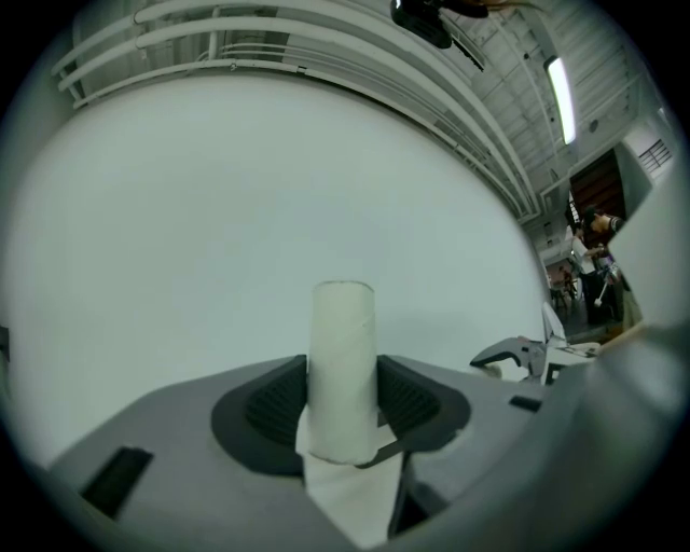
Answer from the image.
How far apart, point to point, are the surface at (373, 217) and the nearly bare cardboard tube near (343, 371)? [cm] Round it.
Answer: roughly 32 cm
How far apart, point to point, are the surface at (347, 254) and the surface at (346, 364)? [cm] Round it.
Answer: roughly 21 cm
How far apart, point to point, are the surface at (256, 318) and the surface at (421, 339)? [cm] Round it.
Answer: roughly 30 cm
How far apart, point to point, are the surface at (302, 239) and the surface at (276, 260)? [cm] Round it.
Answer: roughly 6 cm
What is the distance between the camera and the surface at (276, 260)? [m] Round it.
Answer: roughly 0.23 m
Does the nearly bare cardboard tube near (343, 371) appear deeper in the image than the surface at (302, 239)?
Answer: no
